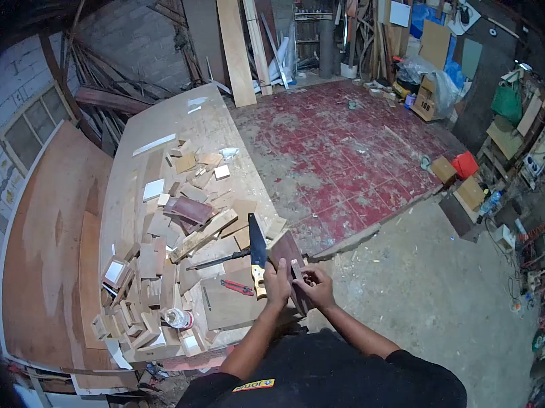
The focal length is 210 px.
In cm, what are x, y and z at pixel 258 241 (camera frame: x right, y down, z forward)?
(-6.1, 16.6, 91.9)

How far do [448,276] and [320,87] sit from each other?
3126mm

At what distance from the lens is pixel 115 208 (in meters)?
1.118

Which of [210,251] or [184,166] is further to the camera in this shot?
[184,166]

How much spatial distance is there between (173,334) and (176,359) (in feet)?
0.470

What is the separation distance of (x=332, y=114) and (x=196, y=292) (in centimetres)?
249.4

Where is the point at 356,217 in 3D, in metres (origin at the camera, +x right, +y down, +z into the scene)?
(0.677, 0.108, 1.609)

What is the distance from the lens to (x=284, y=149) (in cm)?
218.4

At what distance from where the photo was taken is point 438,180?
5.878 ft

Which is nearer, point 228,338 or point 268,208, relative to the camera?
point 228,338

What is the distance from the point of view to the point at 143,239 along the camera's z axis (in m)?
0.956

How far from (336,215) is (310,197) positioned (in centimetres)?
27.0

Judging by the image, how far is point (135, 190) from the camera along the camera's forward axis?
1183 millimetres

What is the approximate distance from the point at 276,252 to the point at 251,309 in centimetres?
38.5

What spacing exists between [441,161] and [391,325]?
1926 millimetres

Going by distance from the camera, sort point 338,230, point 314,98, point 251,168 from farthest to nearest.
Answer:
1. point 314,98
2. point 338,230
3. point 251,168

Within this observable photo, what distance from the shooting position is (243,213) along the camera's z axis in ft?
3.377

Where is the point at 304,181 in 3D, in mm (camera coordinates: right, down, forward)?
(295, -208, 1913)

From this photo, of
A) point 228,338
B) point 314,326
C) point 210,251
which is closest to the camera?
point 228,338

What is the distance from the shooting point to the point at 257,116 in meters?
2.601

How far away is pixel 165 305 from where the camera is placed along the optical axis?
745 mm

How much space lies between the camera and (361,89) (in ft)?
9.155

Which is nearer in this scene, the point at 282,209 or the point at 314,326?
the point at 314,326
